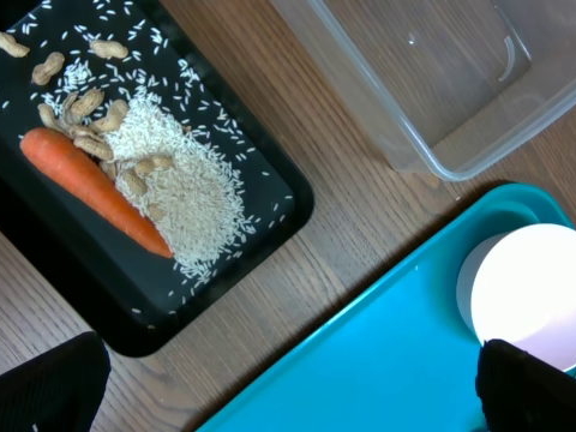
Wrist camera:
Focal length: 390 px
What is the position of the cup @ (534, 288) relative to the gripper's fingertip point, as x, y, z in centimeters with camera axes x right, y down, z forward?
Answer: (20.8, 2.8, 23.8)
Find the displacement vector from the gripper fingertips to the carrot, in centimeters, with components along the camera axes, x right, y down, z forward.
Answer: (-16.9, -7.5, 18.4)
